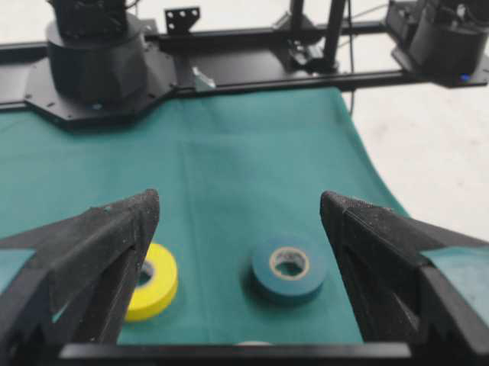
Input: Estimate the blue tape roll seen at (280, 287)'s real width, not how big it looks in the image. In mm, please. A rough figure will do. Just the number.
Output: 70
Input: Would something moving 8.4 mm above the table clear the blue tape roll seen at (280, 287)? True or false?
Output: false
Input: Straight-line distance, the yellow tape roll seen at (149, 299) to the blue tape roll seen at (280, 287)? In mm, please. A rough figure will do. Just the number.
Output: 119
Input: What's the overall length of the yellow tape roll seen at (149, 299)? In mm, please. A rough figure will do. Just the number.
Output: 66
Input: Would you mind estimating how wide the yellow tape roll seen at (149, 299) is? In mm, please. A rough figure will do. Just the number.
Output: 29
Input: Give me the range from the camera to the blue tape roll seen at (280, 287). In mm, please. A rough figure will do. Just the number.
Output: 445
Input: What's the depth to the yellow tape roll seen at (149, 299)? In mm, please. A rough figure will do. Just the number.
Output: 431
